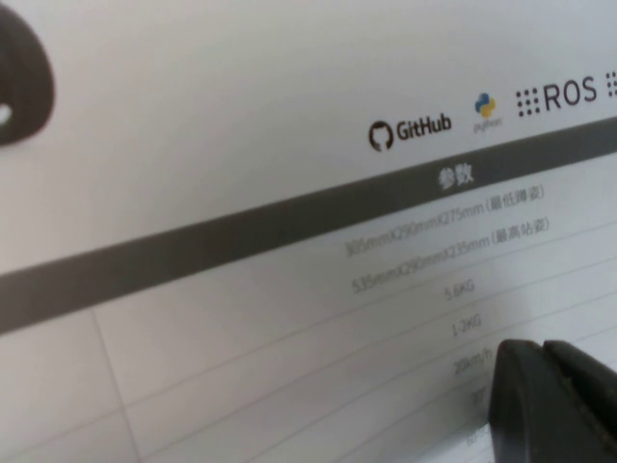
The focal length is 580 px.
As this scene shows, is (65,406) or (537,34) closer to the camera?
(65,406)

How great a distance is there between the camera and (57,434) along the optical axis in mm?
99

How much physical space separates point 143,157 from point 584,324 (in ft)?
0.362

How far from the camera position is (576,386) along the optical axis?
93 mm

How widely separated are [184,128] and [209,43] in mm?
18

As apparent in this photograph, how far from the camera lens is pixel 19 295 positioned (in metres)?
0.100

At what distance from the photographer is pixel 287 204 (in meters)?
0.120

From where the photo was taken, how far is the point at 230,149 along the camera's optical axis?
0.115 m

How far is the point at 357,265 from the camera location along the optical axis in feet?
0.413

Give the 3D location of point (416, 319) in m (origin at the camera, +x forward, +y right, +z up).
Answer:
(0.125, 0.024, -0.017)

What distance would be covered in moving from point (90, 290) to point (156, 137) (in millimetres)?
31

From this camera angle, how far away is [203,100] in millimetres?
113

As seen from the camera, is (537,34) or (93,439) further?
(537,34)

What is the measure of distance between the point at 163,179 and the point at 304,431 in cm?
5.7

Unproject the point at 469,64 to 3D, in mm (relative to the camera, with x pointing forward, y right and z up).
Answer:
(139, 39, 41)

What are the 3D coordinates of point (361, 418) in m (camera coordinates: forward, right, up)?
(0.123, 0.012, -0.038)

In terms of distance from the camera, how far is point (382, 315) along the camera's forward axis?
4.97 inches

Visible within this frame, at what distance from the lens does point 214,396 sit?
4.41 inches

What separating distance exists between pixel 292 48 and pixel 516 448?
3.39 inches

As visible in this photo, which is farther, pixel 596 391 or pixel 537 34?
pixel 537 34

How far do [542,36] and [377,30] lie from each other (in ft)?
0.150
